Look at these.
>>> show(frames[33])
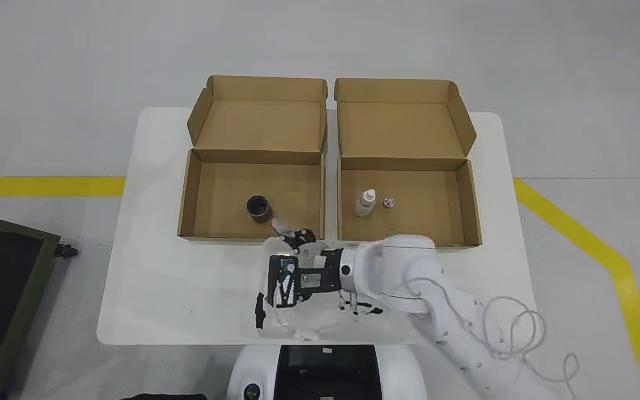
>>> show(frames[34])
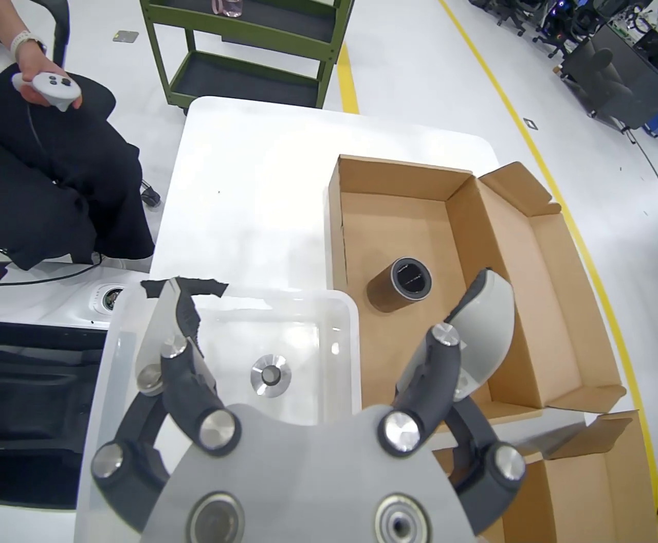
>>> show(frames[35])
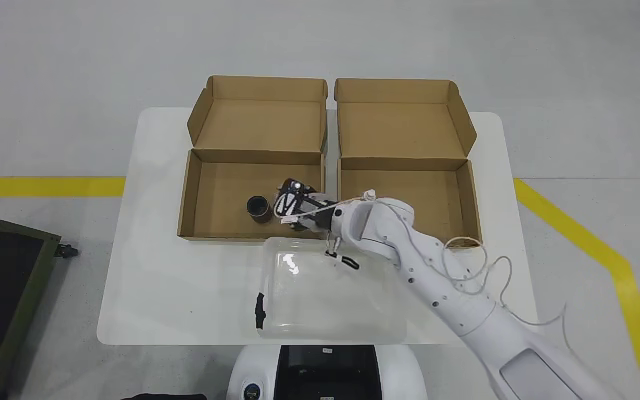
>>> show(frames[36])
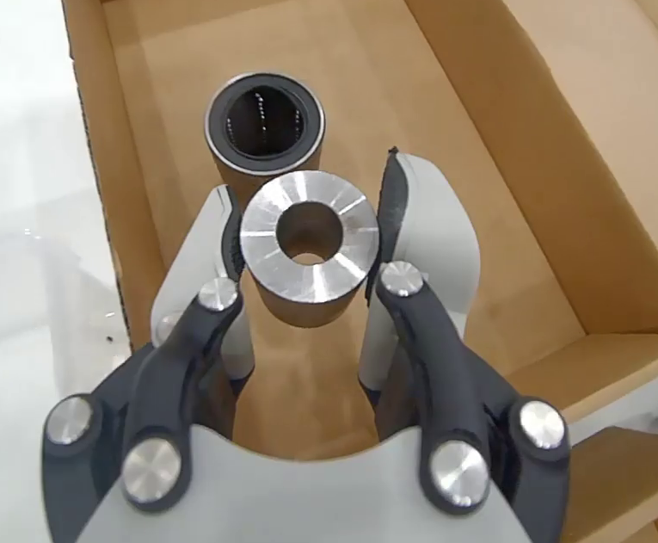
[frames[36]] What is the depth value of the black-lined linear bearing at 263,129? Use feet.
about 0.6 feet
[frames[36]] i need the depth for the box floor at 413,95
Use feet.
about 0.8 feet
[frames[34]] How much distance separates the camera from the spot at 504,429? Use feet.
about 0.9 feet
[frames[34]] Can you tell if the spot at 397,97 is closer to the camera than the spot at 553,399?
no
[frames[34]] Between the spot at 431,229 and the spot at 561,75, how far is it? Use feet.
about 10.9 feet
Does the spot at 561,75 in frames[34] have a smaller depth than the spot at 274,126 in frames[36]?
no
